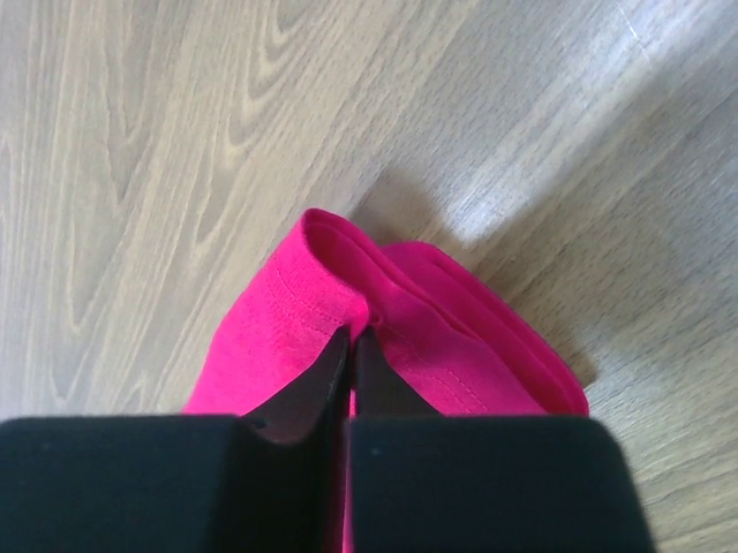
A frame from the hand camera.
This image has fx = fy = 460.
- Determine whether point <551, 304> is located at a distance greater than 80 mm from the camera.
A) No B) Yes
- B
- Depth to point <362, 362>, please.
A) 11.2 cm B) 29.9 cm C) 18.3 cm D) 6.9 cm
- A
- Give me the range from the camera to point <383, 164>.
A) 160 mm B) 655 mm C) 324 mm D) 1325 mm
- A
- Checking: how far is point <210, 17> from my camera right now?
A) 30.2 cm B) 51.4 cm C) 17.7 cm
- C
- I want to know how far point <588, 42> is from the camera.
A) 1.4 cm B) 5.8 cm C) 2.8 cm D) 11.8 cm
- D
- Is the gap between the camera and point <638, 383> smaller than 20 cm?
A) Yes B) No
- A
